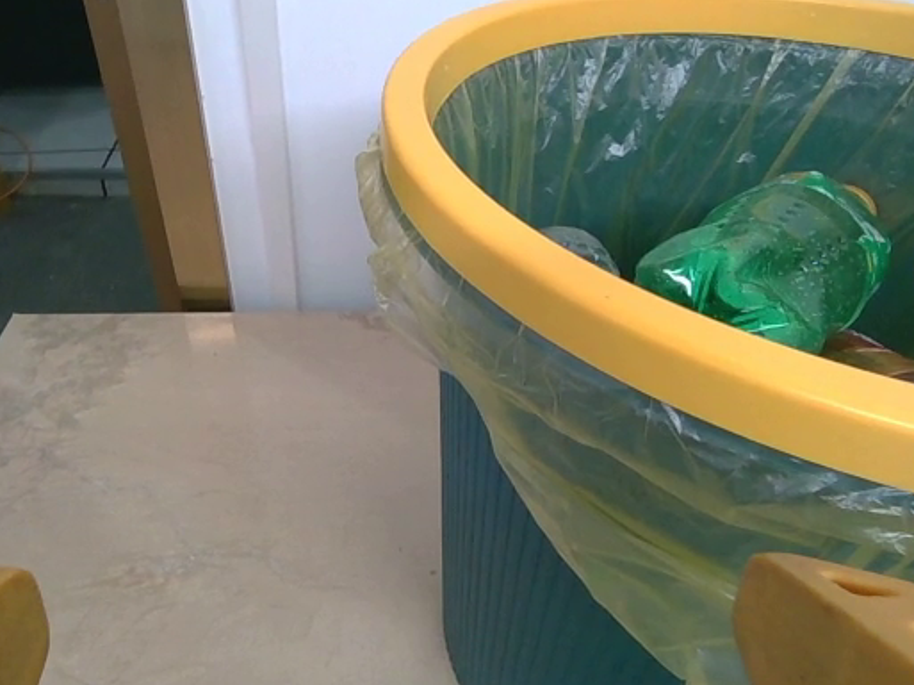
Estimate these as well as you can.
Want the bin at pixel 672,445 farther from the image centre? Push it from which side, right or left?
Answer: Left.
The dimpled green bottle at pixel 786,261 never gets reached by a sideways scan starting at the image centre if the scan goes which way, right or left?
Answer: Left.
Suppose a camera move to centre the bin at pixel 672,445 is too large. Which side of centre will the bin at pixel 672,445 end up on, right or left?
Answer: Left.
